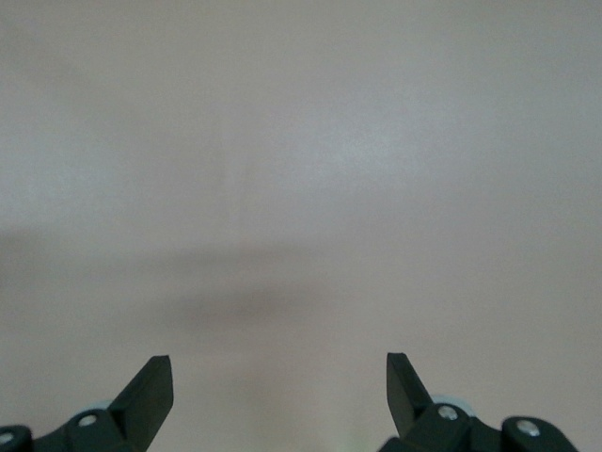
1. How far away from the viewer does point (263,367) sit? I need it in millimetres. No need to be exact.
674
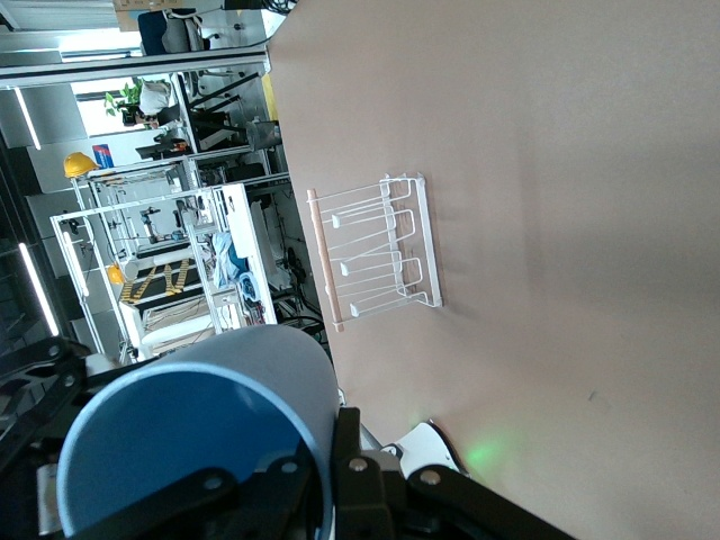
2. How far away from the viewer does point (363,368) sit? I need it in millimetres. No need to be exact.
1231
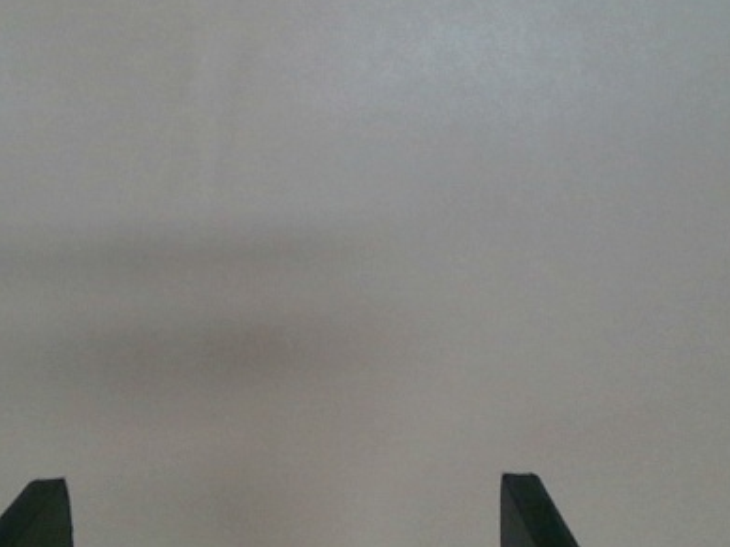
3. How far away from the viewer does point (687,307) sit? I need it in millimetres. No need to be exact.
667
